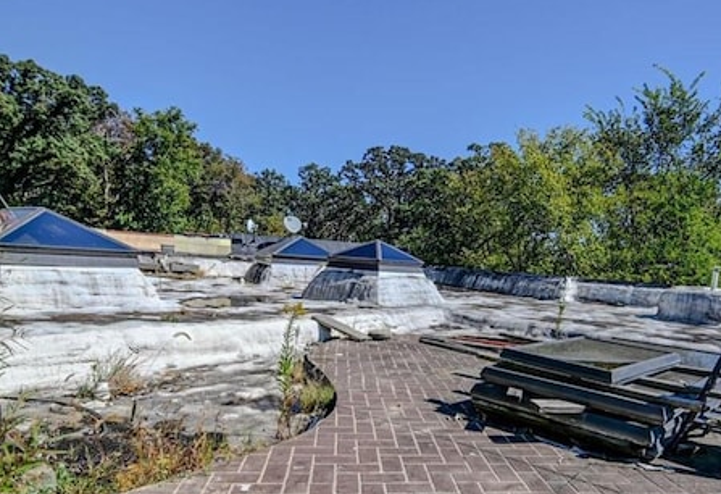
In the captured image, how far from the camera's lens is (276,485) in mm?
3027

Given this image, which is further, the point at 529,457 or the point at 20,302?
the point at 20,302

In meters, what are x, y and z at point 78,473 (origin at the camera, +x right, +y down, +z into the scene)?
(-2.20, 1.78, 3.67)

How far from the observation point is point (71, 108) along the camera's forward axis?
26.2 meters

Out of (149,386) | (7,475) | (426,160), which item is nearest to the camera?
(7,475)

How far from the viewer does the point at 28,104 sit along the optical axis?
1015 inches

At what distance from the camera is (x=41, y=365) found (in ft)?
19.2

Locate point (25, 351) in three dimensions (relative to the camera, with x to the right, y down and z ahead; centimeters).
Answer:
(-405, 127, 576)

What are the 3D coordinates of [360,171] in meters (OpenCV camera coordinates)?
(0.13, -7.67, 47.16)

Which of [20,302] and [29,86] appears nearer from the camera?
[20,302]

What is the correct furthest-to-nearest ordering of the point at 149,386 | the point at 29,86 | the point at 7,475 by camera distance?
the point at 29,86 > the point at 149,386 > the point at 7,475

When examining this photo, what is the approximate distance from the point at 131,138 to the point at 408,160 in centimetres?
2423

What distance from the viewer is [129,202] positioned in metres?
30.4

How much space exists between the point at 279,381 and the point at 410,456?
2.93m

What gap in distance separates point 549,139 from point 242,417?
66.4ft

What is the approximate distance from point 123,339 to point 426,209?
93.4ft

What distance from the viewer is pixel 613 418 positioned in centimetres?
361

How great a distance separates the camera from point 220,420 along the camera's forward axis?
15.9ft

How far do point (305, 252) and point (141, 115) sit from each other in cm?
1789

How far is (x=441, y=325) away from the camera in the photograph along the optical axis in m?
10.8

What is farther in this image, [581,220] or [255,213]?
[255,213]

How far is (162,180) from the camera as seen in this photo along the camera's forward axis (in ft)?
96.0

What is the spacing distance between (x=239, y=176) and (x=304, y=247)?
28.7 meters
